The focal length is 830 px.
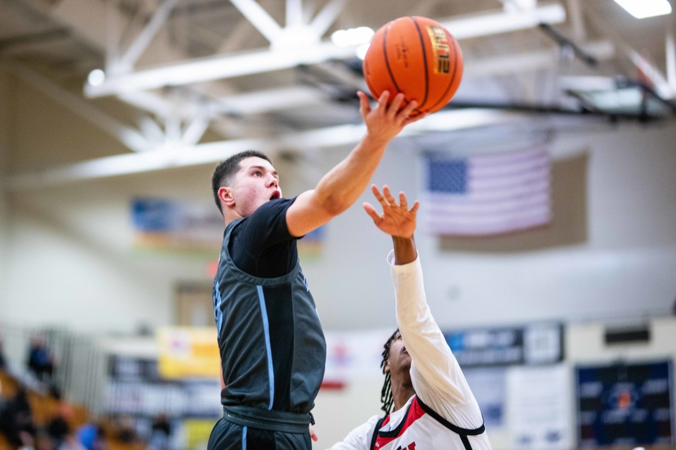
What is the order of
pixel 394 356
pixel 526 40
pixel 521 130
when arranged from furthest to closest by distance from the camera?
pixel 521 130 > pixel 526 40 > pixel 394 356

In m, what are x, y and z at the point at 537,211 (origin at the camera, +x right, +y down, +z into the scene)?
(3.91, -0.26, 16.34)

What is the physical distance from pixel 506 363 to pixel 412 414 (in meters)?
11.8

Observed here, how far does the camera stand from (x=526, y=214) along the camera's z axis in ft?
54.1

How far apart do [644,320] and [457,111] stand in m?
5.06

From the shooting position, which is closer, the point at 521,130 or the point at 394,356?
the point at 394,356

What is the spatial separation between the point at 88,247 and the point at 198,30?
21.0 ft

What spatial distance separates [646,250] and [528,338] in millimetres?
3148

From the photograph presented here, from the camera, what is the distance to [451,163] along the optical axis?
1733cm

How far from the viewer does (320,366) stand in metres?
3.24

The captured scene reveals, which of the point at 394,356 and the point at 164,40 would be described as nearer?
the point at 394,356

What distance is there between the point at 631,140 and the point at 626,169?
581 mm

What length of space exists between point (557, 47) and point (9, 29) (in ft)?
38.2

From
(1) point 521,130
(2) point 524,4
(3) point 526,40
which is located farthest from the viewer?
(1) point 521,130

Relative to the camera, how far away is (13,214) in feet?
64.8

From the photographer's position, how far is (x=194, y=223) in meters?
20.4

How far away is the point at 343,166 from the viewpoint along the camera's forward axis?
286 centimetres

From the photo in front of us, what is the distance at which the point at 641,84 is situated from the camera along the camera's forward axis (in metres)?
13.2

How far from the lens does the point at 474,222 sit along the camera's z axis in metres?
17.2

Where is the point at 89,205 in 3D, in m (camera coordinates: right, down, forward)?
(-6.08, -0.49, 20.38)

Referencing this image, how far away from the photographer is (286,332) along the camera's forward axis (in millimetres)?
3143

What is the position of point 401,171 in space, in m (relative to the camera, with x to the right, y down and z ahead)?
(1.44, -1.21, 18.95)

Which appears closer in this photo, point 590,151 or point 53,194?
point 590,151
